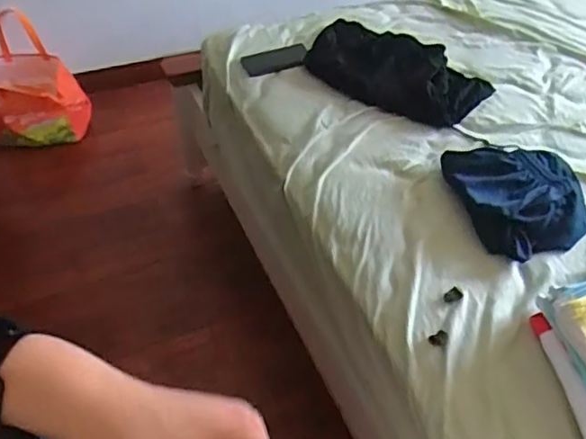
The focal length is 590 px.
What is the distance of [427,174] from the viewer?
1.086 meters

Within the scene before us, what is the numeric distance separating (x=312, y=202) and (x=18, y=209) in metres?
1.013

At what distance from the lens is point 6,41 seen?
1.597 meters

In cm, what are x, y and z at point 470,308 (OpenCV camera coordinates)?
(27.3, 13.7, 90.0)

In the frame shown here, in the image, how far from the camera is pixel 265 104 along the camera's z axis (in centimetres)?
118.8

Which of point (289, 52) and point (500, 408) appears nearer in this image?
point (500, 408)

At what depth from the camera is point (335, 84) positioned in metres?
1.217

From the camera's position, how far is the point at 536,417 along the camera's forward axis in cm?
78.6

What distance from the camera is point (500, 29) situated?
1.410m

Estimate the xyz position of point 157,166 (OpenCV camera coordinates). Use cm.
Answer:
(-36.6, -14.3, 162.8)

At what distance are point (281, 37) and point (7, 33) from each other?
0.740 metres

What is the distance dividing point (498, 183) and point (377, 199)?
0.214m

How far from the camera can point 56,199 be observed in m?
1.690

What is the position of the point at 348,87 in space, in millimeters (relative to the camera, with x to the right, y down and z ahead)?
(115, -271, 1210)

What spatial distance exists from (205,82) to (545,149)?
74.1 centimetres

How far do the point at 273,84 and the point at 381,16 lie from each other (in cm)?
39.1

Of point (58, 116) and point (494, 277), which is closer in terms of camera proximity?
point (494, 277)

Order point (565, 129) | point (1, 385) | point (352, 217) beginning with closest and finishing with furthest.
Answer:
point (1, 385) < point (352, 217) < point (565, 129)

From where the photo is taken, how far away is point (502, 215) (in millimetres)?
966

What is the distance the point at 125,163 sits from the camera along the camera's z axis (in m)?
1.660

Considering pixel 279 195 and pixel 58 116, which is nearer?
pixel 279 195

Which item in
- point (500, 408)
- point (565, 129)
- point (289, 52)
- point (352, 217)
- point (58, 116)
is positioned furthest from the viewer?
point (58, 116)

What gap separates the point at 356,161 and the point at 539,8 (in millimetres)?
749
